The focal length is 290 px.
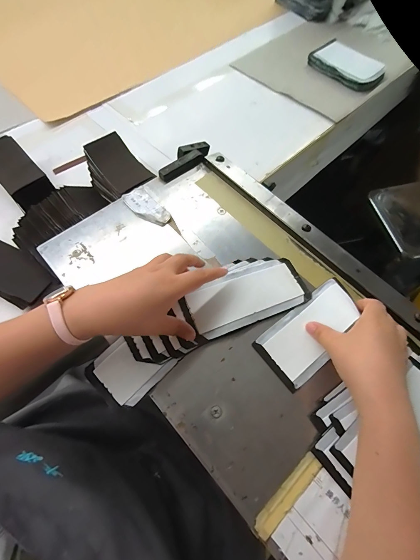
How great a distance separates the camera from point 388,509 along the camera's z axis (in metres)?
0.215

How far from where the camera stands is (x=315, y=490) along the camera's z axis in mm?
281

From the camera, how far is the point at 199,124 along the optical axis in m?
0.755

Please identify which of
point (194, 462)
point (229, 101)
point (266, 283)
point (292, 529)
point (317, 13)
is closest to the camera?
point (292, 529)

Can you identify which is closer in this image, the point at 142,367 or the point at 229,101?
the point at 142,367

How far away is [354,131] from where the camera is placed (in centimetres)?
84.4

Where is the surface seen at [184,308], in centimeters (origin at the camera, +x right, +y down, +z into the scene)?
(-3.1, 3.5, 34.7)

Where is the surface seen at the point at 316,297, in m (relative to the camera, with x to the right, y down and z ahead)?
(0.137, 0.022, 0.369)

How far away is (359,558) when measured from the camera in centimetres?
22.4

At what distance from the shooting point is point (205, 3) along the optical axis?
110.8 centimetres

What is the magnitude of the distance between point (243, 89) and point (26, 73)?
643 millimetres

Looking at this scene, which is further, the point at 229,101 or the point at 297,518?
the point at 229,101

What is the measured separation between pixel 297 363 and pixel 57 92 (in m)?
1.136

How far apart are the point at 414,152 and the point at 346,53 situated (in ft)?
1.827

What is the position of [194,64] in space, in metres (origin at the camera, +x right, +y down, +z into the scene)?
(-0.043, -0.591, 0.785)

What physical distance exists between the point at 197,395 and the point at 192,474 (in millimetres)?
187

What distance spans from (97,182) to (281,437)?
566 mm

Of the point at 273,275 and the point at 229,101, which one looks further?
the point at 229,101

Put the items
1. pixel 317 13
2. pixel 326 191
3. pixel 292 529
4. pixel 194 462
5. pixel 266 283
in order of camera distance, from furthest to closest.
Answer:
1. pixel 326 191
2. pixel 317 13
3. pixel 194 462
4. pixel 266 283
5. pixel 292 529

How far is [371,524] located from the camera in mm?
223

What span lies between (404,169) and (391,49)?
0.464 m

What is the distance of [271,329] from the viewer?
0.352 meters

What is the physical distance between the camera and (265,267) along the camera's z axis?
0.389 meters
